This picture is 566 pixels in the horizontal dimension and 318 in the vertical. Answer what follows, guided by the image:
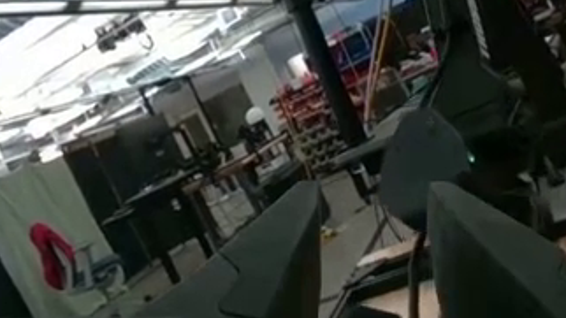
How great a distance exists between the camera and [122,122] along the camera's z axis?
207.37 inches

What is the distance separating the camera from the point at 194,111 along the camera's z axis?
5.361m

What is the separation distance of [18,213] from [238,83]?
215.7 centimetres

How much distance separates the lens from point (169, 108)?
5.353 meters

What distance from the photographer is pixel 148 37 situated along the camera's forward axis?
520.7 cm

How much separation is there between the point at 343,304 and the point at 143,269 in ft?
14.800

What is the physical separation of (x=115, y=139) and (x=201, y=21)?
1.334 m

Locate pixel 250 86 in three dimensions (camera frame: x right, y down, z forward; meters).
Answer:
(-0.303, -0.692, 5.403)

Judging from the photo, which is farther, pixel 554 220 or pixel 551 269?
pixel 554 220

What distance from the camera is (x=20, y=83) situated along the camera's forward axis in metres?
5.036

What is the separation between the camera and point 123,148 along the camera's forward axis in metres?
5.176

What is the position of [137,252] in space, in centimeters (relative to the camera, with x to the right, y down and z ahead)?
(-124.2, 79.0, 510.3)

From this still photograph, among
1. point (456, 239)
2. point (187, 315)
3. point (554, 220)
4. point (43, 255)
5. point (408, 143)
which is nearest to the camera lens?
point (187, 315)

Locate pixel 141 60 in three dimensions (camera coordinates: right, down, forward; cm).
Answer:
(-131.5, -92.8, 535.2)

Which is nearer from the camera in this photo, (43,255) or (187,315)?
(187,315)

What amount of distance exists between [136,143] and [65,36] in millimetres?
1109

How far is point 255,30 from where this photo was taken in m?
5.415

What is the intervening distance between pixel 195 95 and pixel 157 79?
42.0cm

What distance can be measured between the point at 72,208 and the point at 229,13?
221.7 cm

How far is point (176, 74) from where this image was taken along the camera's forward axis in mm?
5465

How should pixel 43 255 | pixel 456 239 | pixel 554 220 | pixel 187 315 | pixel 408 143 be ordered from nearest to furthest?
pixel 187 315 < pixel 456 239 < pixel 408 143 < pixel 554 220 < pixel 43 255

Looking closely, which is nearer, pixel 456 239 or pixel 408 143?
pixel 456 239

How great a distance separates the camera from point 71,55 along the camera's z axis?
5.064m
